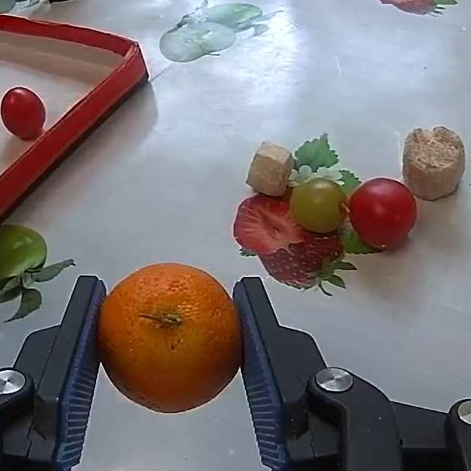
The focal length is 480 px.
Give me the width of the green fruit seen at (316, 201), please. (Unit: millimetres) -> 26 millimetres
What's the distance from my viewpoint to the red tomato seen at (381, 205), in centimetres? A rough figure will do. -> 20 centimetres
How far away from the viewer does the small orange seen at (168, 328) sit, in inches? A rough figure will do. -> 4 inches
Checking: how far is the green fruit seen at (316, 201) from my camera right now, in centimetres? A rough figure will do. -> 21 centimetres
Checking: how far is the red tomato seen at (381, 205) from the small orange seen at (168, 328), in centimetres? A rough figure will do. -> 14 centimetres
